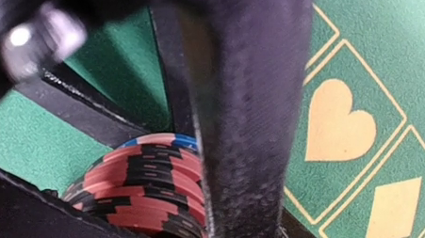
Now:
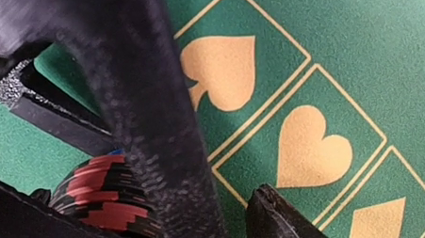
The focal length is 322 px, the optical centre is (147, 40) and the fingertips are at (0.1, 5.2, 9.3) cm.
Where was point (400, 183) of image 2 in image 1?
[418, 163]
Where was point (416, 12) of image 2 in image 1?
out of view
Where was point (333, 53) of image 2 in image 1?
[359, 30]
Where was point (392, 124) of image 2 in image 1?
[411, 104]
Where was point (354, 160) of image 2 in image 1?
[377, 136]
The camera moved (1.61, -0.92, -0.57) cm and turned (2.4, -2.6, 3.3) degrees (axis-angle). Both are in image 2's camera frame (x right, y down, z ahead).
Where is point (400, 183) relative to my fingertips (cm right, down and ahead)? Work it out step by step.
In image 1: (418, 163)
Lens distortion: too large to triangulate
Depth by eye ≈ 8.7 cm
Right of the camera ≈ 9.6 cm
Down from the camera ≈ 5.4 cm
Offset = (right, down, depth) - fingertips = (9.6, 5.4, 8.7) - (0.1, 5.2, 9.3) = (9.5, 0.2, -0.6) cm
Between the fingers? no
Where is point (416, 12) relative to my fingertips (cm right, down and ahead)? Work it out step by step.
In image 1: out of view, so can't triangulate
Depth by eye ≈ 10.6 cm
Right of the camera ≈ 11.7 cm
Down from the camera ≈ -1.2 cm
Offset = (right, down, depth) - fingertips = (11.7, -1.2, 10.6) - (0.1, 5.2, 9.3) = (11.6, -6.4, 1.3) cm
Between the fingers? no
